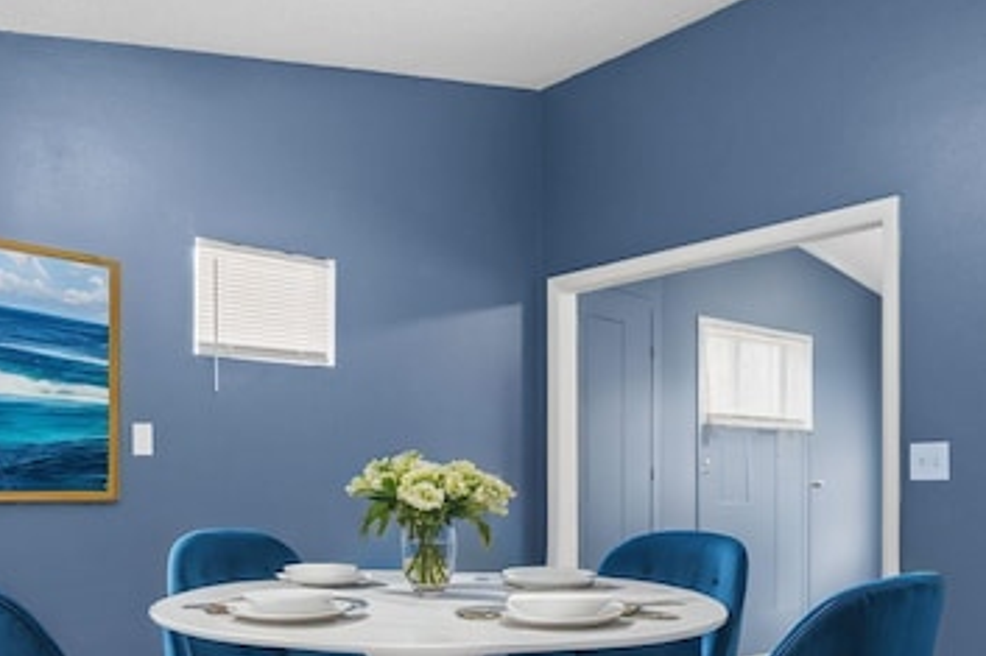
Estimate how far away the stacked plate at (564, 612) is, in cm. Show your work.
Endpoints: (502, 609), (625, 611)
Real span ~ 20.8 cm
Span in the image = sqrt((625 - 502)**2 + (611 - 609)**2) = 123 px
Focal length ~ 1000 px
Depth = focal length * real span / span in the image = 1000 * 20.8 / 123 = 169.1 cm
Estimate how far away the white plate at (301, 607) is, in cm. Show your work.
Endpoints: (226, 609), (358, 609)
Real span ~ 22.9 cm
Span in the image = 358 - 226 = 132 px
Depth = focal length * real span / span in the image = 1000 * 22.9 / 132 = 173.5 cm
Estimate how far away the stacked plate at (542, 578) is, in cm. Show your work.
Endpoints: (502, 577), (595, 577)
Real span ~ 21.1 cm
Span in the image = 595 - 502 = 93 px
Depth = focal length * real span / span in the image = 1000 * 21.1 / 93 = 226.9 cm
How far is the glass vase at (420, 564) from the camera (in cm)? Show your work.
Endpoints: (442, 525), (442, 590)
Real span ~ 13.9 cm
Span in the image = 590 - 525 = 65 px
Depth = focal length * real span / span in the image = 1000 * 13.9 / 65 = 213.8 cm
